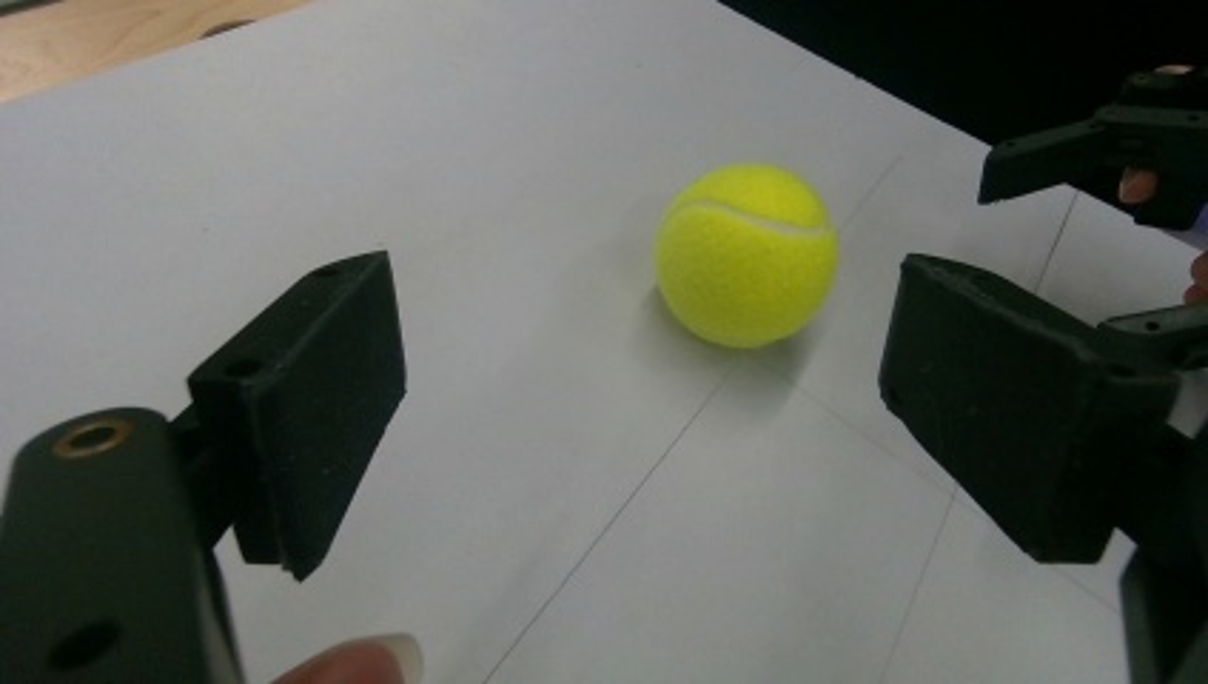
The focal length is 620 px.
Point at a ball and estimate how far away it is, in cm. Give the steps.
Position in the image: (745, 255)
Edge pixels: (656, 256), (836, 256)
Span in the image = 836 − 656 = 180 px
Real span ≈ 6.1 cm
Depth = focal length × real span ÷ span in the image = 620 × 6.1 ÷ 180 = 21.0 cm
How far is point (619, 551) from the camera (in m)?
0.193
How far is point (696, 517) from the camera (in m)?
0.205
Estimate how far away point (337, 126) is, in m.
0.282
